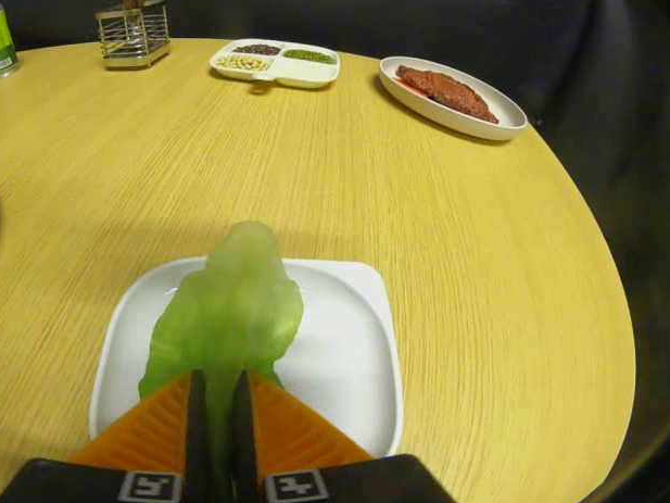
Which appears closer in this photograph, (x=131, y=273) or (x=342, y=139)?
(x=131, y=273)

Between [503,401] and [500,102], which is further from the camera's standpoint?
[500,102]

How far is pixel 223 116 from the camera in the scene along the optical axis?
0.32 m

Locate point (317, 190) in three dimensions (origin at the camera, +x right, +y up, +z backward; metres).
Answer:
(-0.012, 0.053, -0.272)

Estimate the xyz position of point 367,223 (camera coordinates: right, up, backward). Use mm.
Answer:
(24, 23, -261)

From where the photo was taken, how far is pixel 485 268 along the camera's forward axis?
25.9 cm

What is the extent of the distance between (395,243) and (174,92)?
1.024ft

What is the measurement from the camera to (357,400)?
0.17 metres

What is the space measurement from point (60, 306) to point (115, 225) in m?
0.08

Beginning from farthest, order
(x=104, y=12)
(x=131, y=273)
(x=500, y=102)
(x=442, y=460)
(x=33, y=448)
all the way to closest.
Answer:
(x=500, y=102)
(x=104, y=12)
(x=131, y=273)
(x=442, y=460)
(x=33, y=448)

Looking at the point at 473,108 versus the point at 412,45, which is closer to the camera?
the point at 473,108

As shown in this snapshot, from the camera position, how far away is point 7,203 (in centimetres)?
19.8

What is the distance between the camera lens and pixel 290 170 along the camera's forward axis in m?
0.28

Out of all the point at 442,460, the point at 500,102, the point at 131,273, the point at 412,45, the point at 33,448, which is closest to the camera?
the point at 33,448

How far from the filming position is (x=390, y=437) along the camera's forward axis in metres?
0.16

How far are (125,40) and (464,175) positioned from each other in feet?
1.51

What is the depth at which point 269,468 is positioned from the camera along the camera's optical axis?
0.257 ft

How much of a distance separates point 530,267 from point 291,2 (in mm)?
578

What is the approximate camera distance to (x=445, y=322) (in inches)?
8.74

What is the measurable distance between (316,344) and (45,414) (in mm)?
158

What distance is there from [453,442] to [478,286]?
12.4 cm

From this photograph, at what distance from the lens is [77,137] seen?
26.5cm

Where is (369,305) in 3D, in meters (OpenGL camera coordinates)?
(0.021, -0.035, -0.201)
